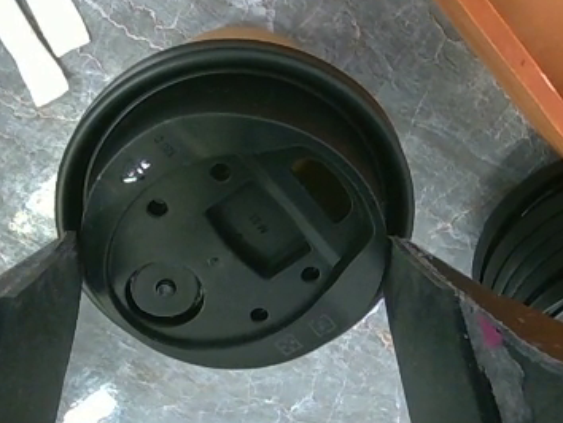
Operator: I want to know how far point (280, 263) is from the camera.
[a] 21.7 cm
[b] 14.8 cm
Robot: b
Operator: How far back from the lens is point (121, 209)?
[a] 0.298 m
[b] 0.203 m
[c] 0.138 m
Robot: c
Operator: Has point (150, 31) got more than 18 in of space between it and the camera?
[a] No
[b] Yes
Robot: a
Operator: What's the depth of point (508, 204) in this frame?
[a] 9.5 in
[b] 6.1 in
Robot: a
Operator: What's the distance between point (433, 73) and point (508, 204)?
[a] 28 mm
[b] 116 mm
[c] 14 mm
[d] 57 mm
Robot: d
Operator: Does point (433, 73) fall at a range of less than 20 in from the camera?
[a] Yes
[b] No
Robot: a
